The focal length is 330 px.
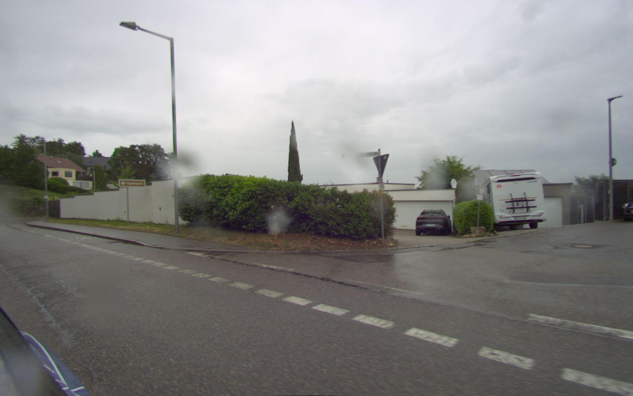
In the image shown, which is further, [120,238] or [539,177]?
[539,177]

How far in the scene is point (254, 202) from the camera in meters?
11.7

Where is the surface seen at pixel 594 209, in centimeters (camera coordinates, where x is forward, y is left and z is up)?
(1836, -1578, -66)

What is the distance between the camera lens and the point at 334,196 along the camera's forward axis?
10.9 meters

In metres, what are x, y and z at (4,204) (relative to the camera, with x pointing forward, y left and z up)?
(55.42, 51.75, -1.30)

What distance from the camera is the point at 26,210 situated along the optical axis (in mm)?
59197

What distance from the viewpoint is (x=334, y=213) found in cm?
1058

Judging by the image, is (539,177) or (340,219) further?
(539,177)

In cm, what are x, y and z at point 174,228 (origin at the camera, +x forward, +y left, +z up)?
(1595, 667, -151)

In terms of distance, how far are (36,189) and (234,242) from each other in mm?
90268

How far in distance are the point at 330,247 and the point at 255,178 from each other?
4.16 meters

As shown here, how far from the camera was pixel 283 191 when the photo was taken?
37.4ft

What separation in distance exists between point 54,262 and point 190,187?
656 centimetres

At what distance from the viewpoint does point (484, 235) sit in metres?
13.2

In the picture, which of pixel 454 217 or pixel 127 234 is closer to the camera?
pixel 127 234

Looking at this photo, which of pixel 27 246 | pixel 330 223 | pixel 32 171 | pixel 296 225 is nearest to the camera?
pixel 330 223

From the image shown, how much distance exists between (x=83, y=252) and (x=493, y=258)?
39.6 feet

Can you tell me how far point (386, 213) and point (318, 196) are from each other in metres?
2.35

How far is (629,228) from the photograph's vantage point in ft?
42.0

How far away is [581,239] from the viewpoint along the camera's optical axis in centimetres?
1103

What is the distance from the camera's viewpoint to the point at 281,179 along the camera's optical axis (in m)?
12.4

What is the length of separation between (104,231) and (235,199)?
10.6 m

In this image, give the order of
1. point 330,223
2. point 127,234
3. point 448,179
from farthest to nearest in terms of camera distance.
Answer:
1. point 448,179
2. point 127,234
3. point 330,223
